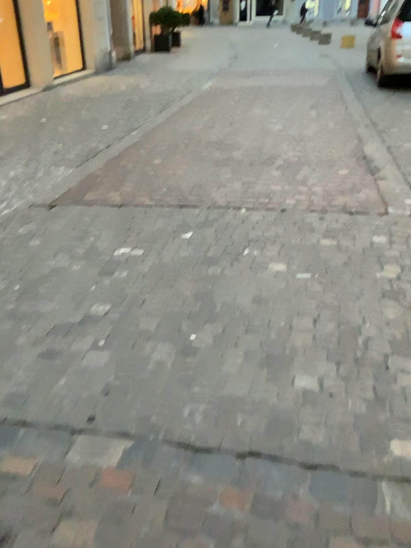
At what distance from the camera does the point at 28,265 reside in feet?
9.89

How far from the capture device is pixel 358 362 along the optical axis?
2.11m

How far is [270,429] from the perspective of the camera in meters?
1.77

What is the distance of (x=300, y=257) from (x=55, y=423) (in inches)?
68.1

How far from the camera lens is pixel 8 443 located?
171 cm

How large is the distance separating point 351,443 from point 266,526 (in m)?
0.45

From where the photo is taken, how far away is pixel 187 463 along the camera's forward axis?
1632mm

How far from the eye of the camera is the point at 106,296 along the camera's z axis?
2.61 metres

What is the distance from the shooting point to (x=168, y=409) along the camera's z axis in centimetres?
186

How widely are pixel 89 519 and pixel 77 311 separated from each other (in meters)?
1.20

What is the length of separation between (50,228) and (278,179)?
1876 millimetres

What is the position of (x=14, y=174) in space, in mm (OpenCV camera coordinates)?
(-1737, -903, 4652)

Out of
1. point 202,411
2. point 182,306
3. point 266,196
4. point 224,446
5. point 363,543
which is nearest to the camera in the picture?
point 363,543

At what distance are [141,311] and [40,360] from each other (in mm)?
533

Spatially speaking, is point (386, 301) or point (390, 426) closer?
point (390, 426)

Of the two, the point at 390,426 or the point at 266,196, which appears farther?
the point at 266,196

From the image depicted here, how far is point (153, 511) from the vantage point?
1.46m

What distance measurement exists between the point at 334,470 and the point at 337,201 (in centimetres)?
264

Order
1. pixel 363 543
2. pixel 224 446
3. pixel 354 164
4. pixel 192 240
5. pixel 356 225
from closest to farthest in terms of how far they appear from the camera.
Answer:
pixel 363 543 < pixel 224 446 < pixel 192 240 < pixel 356 225 < pixel 354 164

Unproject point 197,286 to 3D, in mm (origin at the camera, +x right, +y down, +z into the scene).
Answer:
(-42, 68, 2678)

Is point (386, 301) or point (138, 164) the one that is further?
point (138, 164)

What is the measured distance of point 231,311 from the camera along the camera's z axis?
245 cm

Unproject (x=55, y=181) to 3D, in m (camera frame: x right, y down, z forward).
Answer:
(-1.30, -0.80, 4.46)
